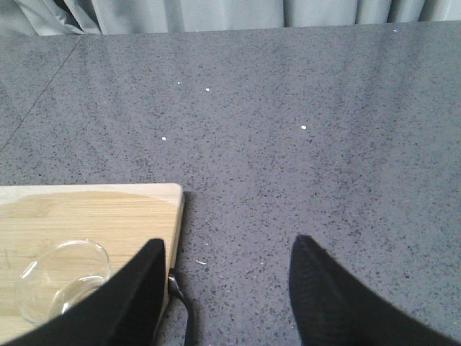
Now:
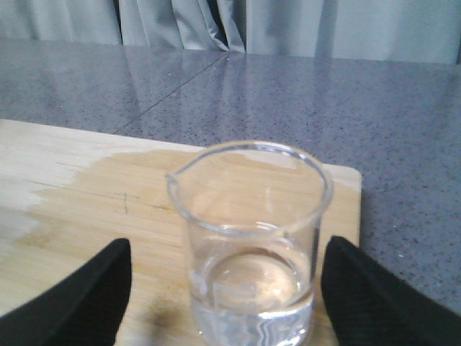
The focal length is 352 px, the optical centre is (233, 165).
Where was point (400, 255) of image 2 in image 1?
[206, 244]
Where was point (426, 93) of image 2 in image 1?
[251, 72]
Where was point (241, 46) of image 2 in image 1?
[95, 28]
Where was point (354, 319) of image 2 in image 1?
on the gripper
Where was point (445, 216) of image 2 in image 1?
[238, 204]
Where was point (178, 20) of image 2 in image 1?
[23, 7]
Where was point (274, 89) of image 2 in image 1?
[129, 85]
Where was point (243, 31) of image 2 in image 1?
[92, 13]
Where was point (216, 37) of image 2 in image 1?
[67, 22]
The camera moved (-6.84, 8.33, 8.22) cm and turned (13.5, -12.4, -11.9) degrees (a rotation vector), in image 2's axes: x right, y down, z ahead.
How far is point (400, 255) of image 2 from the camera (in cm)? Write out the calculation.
Same point in image 1: (206, 244)
Lens distortion: small
With the camera's turn undone = (206, 244) rotated by (-13.5, 12.4, 11.9) degrees = (257, 338)
Disparity in x = 257 - 400 = -143 px
Pixels from centre = 257 - 233 = 24 px
Depth = (focal length * move right - pixels from centre * move ahead) / disparity = (352 * (-6.84) - 24 * 8.22) / (-143) = (-2407.68 - 197.28) / (-143) = -2604.96 / (-143) = 18.2 cm
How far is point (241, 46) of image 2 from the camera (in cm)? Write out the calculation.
Same point in image 1: (95, 28)
Lens distortion: small
With the camera's turn undone = (95, 28) rotated by (-13.5, 12.4, 11.9) degrees = (202, 106)
Disparity in y = 106 - 46 = 60 px
Pixels from centre = 106 - 165 = -59 px
Depth = (focal length * move down - pixels from centre * move ahead) / disparity = (352 * 8.33 - (-59) * 8.22) / 60 = (2932.16 - (-484.98)) / 60 = 3417.14 / 60 = 57.0 cm
